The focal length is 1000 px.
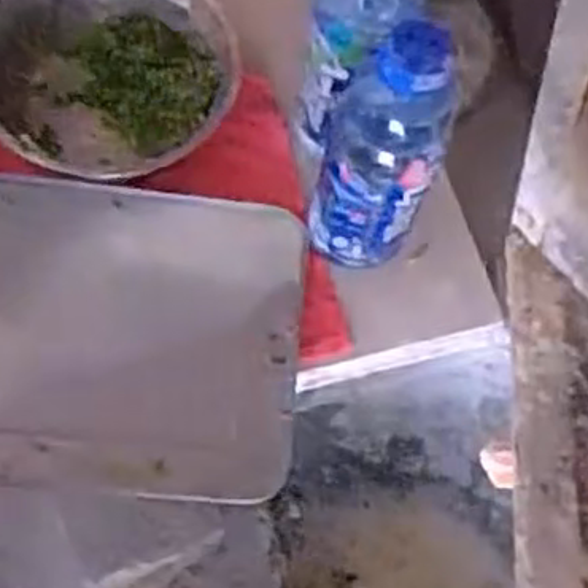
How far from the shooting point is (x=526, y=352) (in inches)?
24.76

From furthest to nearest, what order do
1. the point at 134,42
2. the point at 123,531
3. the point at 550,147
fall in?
the point at 123,531, the point at 134,42, the point at 550,147

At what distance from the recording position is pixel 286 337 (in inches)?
27.38

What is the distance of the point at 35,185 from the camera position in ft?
2.395

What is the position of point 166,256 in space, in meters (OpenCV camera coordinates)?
(-0.093, -0.027, 0.719)

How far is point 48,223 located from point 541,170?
0.344 m

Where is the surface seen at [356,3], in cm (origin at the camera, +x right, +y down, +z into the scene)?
(3.7, -17.5, 63.1)

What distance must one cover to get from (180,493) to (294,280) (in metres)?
0.174

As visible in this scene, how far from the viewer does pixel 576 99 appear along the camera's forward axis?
1.708ft

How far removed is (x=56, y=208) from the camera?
726 mm

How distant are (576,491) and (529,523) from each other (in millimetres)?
32

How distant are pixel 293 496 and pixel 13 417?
0.345m

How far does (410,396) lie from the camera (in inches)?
38.59

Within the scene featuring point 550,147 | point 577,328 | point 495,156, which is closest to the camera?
point 550,147

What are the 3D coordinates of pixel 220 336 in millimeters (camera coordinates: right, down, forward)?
(-52, 30, 697)

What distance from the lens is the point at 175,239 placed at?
724 millimetres

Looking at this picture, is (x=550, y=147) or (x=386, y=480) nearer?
(x=550, y=147)

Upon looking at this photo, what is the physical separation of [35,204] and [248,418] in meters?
0.226

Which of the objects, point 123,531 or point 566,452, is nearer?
point 566,452

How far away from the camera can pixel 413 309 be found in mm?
731

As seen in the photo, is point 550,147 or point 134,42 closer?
point 550,147

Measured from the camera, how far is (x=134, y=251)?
719 millimetres

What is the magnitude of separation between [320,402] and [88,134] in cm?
36.4
